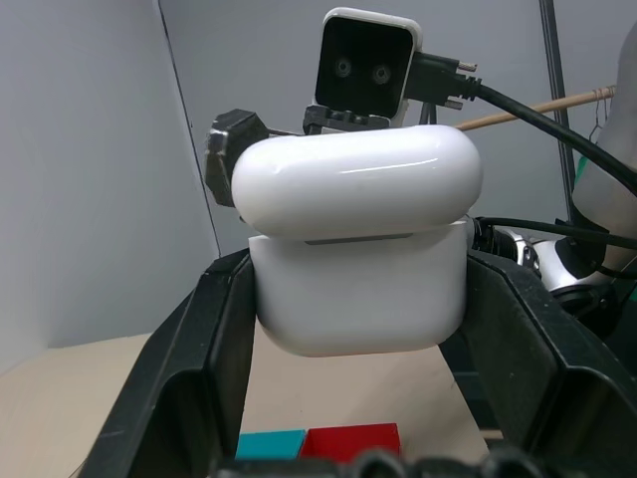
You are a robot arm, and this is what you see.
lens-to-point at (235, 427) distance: 0.07 metres
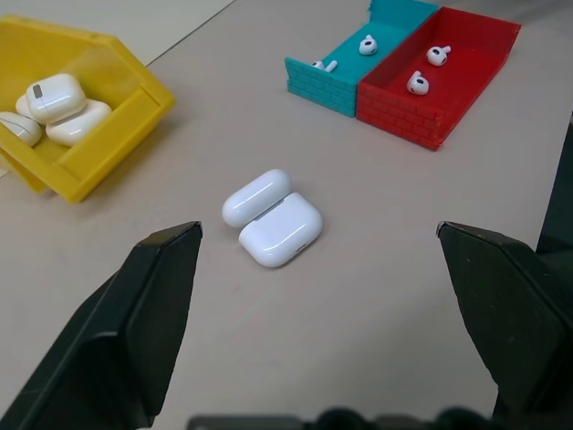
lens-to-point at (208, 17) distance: 0.41 metres
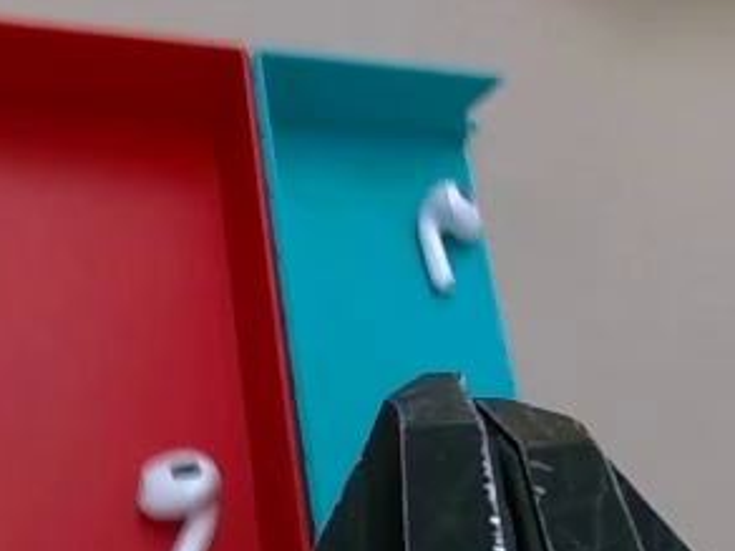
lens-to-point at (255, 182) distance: 0.24 metres
